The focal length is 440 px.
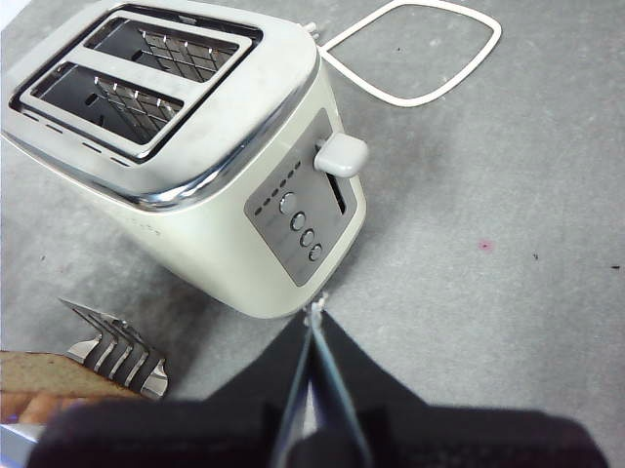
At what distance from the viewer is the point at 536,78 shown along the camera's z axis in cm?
43.4

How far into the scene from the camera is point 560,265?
33.2 cm

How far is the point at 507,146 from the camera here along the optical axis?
0.401 metres

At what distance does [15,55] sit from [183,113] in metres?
0.736

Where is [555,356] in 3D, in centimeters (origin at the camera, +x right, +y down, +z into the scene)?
(15.9, 8.4, 30.0)

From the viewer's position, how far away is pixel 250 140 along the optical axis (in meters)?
0.232

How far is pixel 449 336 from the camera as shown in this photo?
0.325 m

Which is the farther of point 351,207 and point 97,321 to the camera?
point 97,321

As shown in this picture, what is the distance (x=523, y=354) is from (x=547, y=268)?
2.76 inches

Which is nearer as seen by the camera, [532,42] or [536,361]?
[536,361]

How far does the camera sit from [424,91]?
46.5cm

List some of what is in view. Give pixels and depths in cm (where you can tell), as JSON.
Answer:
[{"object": "toaster", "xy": [196, 128], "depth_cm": 24.0}, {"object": "button", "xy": [342, 155], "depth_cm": 26.2}, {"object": "white cable", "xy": [411, 101]}]

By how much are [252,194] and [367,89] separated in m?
0.280

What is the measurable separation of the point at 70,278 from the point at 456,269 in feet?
1.241

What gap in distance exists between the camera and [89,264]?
1.498 feet

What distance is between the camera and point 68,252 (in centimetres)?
47.4

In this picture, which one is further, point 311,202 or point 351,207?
point 351,207

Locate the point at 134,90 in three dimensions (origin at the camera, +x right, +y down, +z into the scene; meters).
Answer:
(-0.122, -0.094, 0.290)
